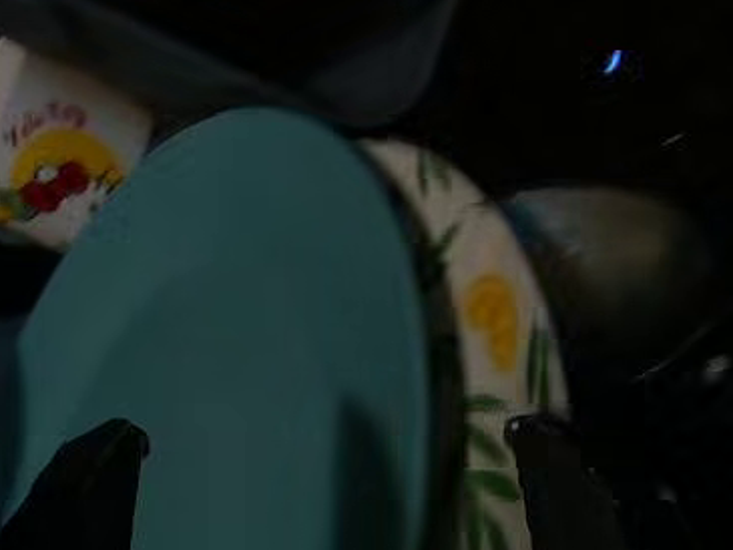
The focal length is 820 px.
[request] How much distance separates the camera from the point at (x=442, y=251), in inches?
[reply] 5.8 inches.
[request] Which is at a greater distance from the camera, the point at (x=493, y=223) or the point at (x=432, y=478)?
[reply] The point at (x=493, y=223).
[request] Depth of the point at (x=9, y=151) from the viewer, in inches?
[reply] 11.4 inches.
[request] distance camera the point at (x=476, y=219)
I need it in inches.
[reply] 5.9 inches.
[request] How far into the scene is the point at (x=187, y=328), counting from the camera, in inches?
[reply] 9.3 inches.
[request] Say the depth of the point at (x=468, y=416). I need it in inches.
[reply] 5.2 inches.
